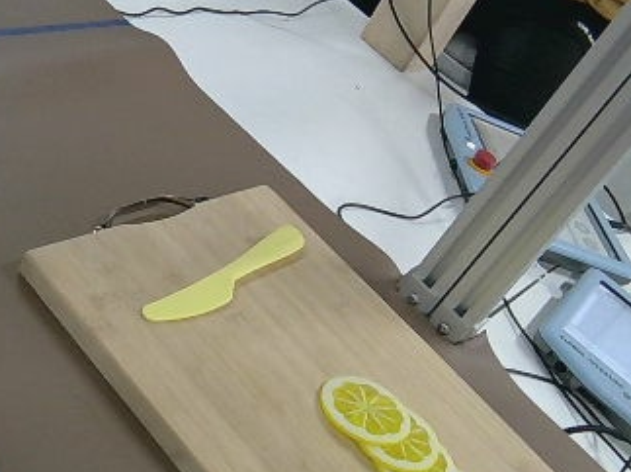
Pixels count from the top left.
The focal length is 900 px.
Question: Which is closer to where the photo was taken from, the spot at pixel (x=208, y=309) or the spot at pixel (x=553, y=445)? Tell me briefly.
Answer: The spot at pixel (x=208, y=309) is closest.

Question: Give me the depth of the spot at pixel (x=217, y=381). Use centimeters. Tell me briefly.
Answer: About 53.1 centimeters.

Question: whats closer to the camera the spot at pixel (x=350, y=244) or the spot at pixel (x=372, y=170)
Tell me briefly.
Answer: The closer one is the spot at pixel (x=350, y=244).

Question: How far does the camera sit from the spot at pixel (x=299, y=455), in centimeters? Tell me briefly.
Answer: Roughly 52.1 centimeters.

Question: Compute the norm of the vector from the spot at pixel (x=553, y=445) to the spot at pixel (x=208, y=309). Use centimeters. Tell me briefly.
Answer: Best guess: 28.4 centimeters.

